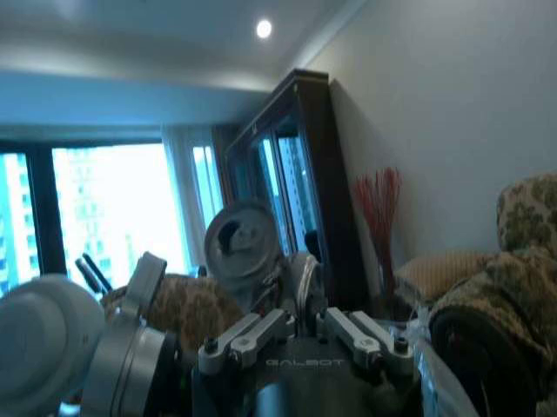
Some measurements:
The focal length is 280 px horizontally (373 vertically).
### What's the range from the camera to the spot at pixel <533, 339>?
Roughly 1.002 m from the viewpoint.

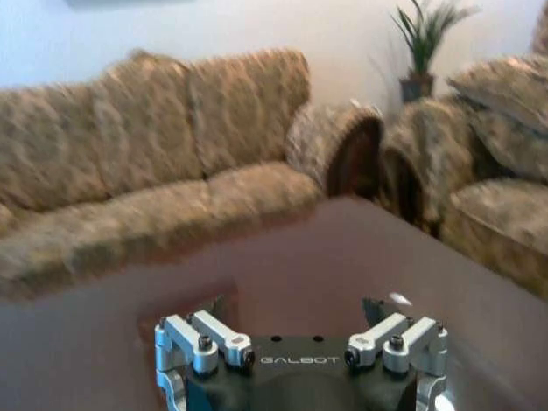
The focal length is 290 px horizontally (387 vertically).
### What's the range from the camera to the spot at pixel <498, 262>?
Roughly 0.846 m from the viewpoint.

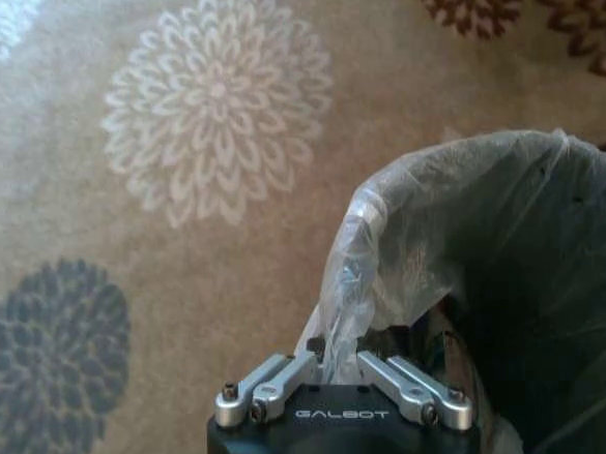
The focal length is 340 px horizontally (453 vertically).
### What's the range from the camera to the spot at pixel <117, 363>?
Roughly 0.508 m from the viewpoint.

